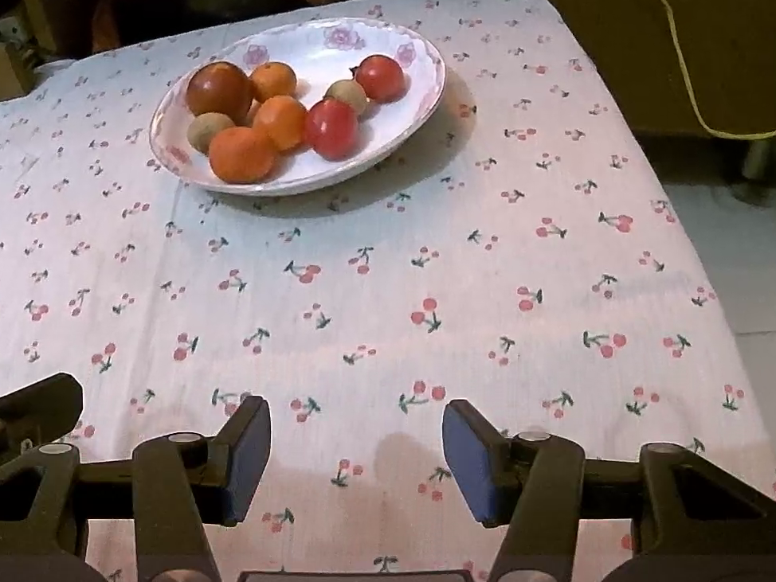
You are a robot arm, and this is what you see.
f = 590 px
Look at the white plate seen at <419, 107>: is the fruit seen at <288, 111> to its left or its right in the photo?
left
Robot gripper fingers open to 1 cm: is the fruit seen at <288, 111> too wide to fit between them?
Yes
